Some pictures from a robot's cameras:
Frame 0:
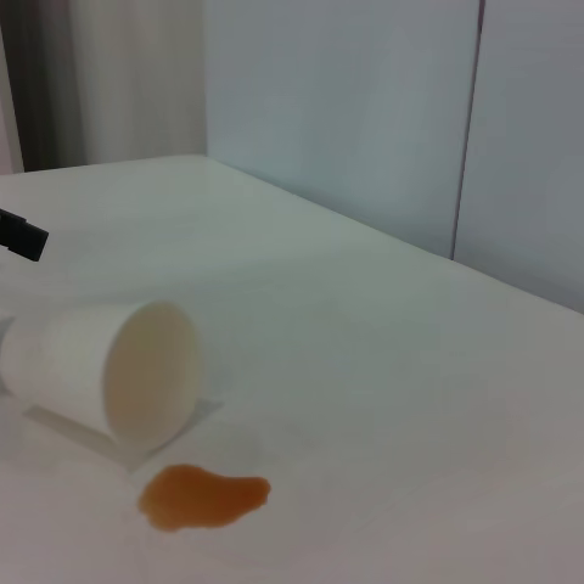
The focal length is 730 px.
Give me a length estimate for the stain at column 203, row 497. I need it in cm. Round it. 6cm
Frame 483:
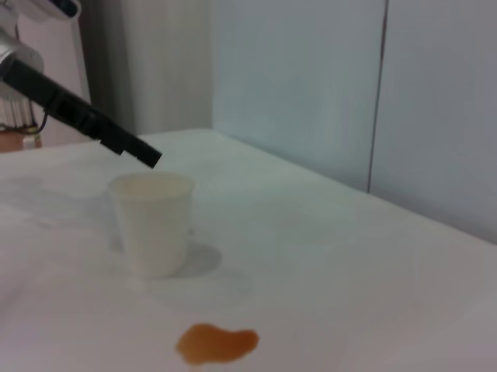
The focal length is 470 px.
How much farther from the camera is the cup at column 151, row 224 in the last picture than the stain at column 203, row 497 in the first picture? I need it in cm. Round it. 6cm
